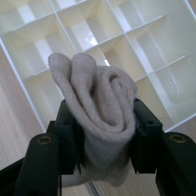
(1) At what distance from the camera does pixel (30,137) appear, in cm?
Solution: 23.1 cm
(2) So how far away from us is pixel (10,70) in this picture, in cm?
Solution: 23.6 cm
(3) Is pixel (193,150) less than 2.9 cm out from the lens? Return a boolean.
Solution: false
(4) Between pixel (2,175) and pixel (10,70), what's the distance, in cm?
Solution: 20.8 cm
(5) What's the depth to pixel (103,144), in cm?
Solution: 7.4 cm
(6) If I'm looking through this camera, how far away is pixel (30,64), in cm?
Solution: 23.8 cm
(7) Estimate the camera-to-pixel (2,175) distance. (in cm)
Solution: 5.9 cm
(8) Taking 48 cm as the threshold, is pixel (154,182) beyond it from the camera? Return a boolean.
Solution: false
